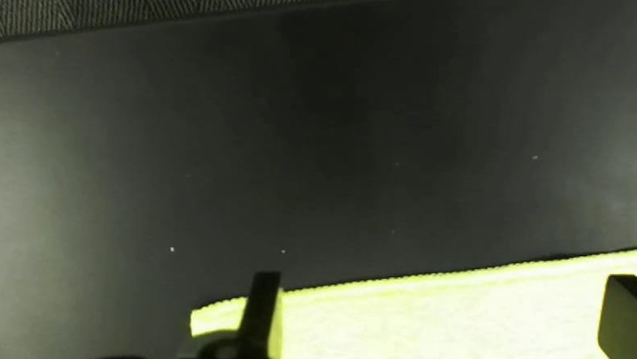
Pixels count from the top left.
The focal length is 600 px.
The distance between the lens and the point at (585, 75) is 225 mm.
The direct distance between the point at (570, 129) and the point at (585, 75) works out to 21 mm.
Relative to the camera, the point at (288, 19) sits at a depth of 224 mm.
